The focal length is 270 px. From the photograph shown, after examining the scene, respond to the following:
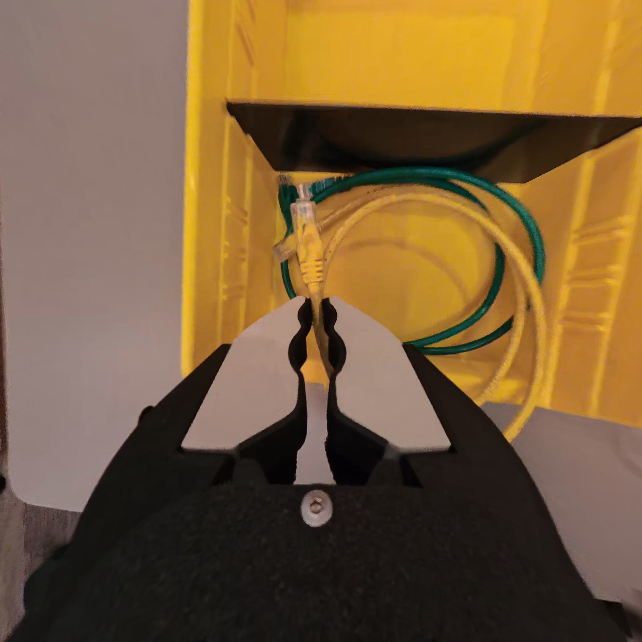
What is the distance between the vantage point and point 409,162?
0.18 m

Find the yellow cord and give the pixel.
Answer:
[310,257]

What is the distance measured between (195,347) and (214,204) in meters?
0.07

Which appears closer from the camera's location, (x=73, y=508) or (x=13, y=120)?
(x=13, y=120)

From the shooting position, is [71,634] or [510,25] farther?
[510,25]

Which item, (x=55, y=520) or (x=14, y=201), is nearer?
(x=14, y=201)

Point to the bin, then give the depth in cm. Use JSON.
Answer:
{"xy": [208, 208], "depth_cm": 12.6}

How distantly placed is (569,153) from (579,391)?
13.4 centimetres

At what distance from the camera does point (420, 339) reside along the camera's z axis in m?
0.20

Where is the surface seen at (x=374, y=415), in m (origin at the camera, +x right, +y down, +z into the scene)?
(0.014, 0.025, 0.070)

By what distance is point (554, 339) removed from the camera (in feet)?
0.54

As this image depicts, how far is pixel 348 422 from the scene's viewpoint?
0.225 feet

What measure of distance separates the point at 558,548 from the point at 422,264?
0.19 meters

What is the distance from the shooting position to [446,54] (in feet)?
0.64

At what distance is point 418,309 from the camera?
0.22 m

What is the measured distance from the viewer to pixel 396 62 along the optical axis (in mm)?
199

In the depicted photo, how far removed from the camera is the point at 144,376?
248mm

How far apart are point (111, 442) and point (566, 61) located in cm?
45.8

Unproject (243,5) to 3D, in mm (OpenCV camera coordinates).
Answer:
(-40, -164, 140)
